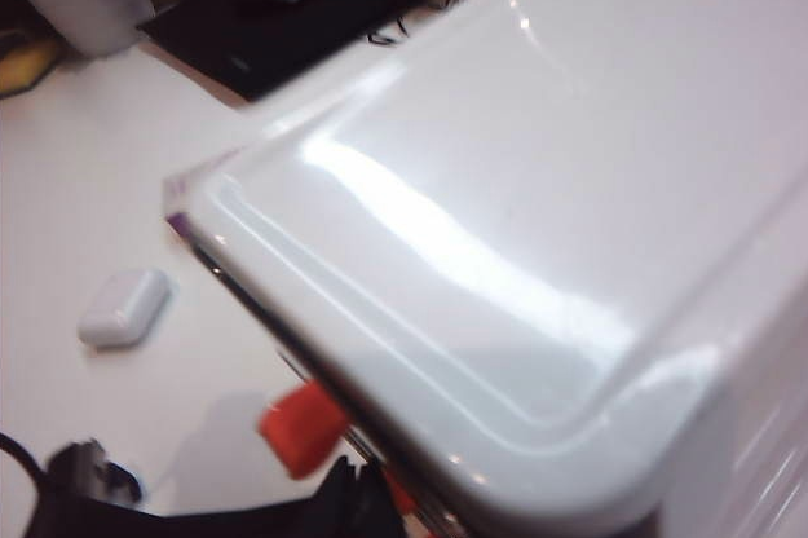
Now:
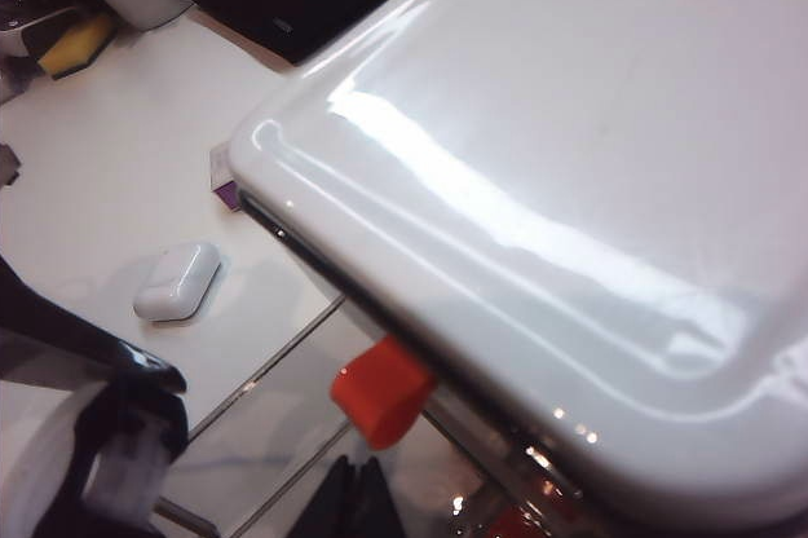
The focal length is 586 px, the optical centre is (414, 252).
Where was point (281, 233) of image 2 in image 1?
moved
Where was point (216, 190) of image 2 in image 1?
[168, 220]
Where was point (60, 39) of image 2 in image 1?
[3, 61]
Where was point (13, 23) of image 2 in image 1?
out of view
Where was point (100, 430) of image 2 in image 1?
moved
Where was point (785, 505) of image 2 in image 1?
moved
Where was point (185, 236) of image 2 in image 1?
[132, 263]
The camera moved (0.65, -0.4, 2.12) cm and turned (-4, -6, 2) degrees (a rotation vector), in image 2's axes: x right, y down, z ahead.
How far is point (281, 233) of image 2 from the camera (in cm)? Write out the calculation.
In image 1: it moved, so can't triangulate
Estimated depth ≈ 11.5 cm
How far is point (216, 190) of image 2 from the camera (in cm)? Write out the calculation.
In image 1: (168, 220)
Lens distortion: small
With the camera's turn undone = (168, 220) rotated by (4, 6, -2) degrees = (235, 188)
Disparity in x = 235 - 216 = 19 px
Pixels from centre = 235 - 414 = -179 px
Depth = (focal length × move right - pixels from centre × move ahead) / disparity = (586 × 0.65 - (-179) × 2.12) / 19 = (380.9 - (-379.48)) / 19 = 760.38 / 19 = 40.0 cm
